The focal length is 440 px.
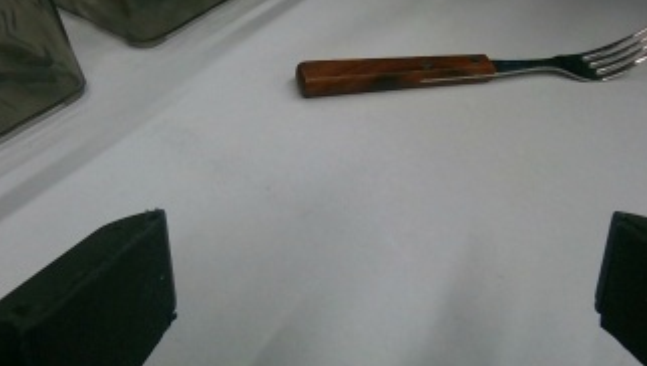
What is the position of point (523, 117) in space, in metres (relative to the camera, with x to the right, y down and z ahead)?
(0.096, -0.031, 0.205)

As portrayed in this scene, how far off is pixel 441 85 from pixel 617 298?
15.7cm

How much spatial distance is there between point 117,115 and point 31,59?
34mm

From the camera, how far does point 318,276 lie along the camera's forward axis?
14.3cm

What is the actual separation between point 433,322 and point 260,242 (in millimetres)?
63

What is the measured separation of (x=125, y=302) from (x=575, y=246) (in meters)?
0.15

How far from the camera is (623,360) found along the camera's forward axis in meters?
0.13

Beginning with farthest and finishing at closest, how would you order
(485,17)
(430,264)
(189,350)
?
(485,17) → (430,264) → (189,350)

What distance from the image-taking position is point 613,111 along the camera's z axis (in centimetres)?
21.4

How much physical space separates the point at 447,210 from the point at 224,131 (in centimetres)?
9.5

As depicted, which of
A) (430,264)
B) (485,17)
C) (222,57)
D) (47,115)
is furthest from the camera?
(485,17)

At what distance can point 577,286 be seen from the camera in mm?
146

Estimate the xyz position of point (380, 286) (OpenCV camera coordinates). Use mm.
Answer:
(19, 34, 142)

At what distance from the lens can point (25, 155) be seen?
16.8cm

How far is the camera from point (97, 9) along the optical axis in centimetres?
21.1

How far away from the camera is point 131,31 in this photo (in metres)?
0.21

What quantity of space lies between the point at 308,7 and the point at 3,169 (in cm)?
17.0

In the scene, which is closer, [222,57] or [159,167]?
[159,167]

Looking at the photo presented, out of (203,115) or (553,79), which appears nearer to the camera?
(203,115)

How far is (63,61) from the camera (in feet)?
0.58

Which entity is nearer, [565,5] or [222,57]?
[222,57]

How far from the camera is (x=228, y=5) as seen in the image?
247 millimetres

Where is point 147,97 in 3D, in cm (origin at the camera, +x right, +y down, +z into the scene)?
(-7.6, -3.7, 19.3)
